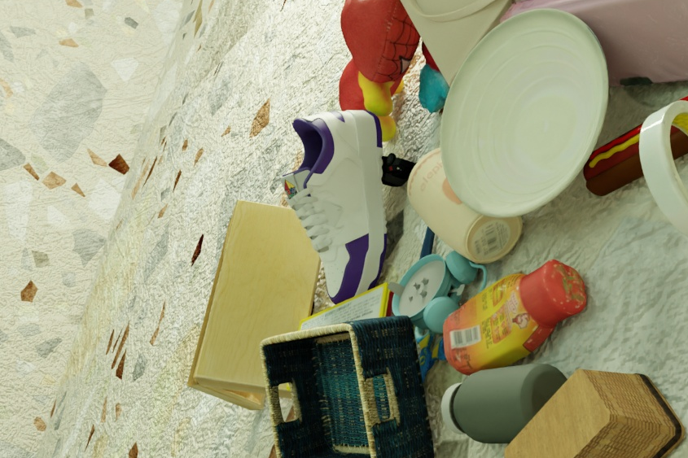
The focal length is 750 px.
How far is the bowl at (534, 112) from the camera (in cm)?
64.1
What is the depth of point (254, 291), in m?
0.932
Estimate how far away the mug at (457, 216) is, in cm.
71.2
